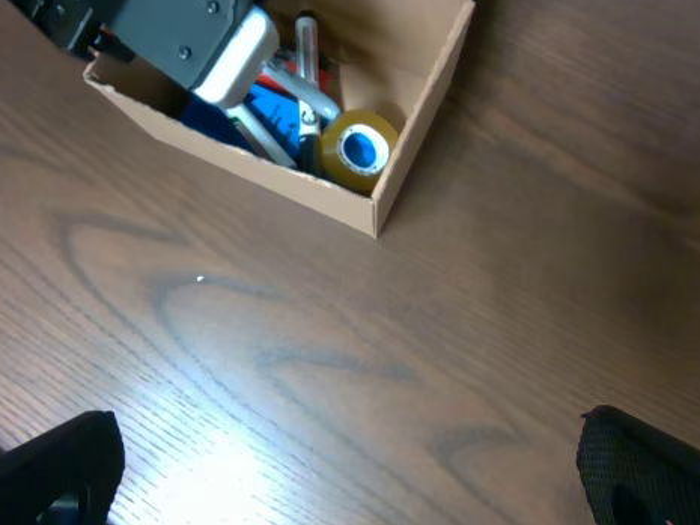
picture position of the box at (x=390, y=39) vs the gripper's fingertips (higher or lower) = higher
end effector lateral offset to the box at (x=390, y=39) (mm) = 31 right
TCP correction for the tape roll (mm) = 9 right, 12 up
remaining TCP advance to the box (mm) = 314
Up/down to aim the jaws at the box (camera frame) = up
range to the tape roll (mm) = 335
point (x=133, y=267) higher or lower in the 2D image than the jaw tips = higher
